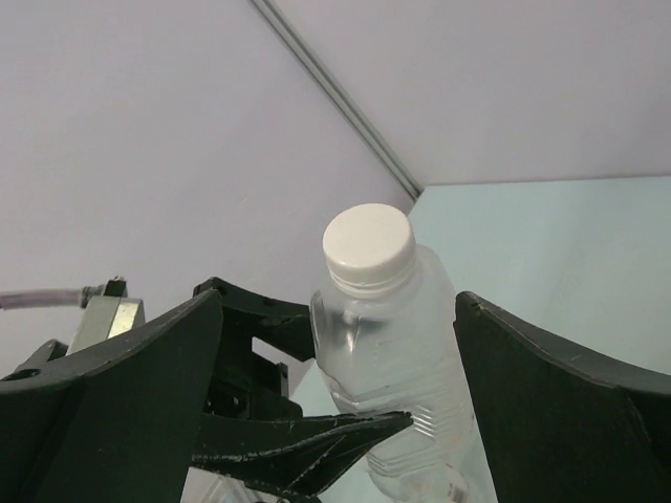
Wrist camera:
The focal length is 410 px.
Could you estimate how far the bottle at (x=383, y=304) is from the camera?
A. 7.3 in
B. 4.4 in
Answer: A
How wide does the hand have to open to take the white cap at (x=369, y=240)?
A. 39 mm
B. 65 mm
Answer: A
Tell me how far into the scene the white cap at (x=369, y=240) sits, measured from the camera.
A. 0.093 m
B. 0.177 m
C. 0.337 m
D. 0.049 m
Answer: B
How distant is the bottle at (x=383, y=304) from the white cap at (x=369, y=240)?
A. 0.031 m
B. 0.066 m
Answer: A
